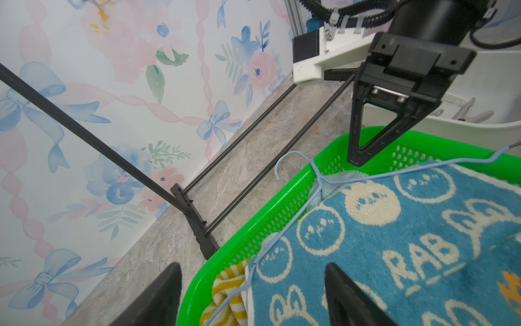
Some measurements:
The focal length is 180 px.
Relative to the gripper, the blue bunny towel at x=420, y=233 is on the right.
Relative to the jaws, the side-to-side position of the yellow-striped towel at x=230, y=280 is 33 mm to the left.
The separation between the fingertips and the green basket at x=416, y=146 measures 250 mm.
Looking through the wrist camera, the vertical separation between the gripper's forward line and the yellow-striped towel at x=230, y=280 is 139 mm down.
Along where the gripper points, the separation between its tips and the yellow-striped towel at x=230, y=280 is 84 mm.
